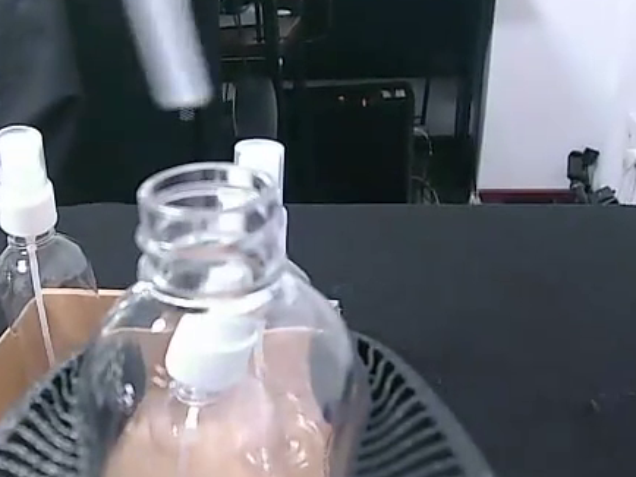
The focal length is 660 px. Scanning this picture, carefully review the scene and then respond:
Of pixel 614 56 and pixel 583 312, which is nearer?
pixel 583 312

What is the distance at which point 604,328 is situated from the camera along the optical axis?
34.1 cm

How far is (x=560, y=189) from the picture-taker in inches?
67.94

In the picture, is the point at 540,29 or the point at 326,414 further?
the point at 540,29

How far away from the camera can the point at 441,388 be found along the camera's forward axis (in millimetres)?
312

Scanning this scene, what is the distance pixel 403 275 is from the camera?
385 mm

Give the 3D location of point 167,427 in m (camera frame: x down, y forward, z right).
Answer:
(0.028, 0.098, -0.022)

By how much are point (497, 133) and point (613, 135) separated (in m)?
0.281

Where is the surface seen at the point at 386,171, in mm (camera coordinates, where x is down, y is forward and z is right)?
(-158, 1589, 160)

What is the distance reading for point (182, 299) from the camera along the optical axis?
96mm

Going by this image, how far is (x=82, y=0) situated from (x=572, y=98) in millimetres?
1281

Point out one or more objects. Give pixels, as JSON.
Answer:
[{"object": "clear bottle", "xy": [213, 367]}]

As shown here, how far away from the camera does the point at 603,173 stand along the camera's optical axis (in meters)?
1.583

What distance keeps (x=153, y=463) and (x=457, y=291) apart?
0.289 m

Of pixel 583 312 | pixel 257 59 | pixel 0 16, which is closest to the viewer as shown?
pixel 583 312

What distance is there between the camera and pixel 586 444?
0.285 metres

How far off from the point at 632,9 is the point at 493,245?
4.017ft

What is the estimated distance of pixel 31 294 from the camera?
27.0 cm
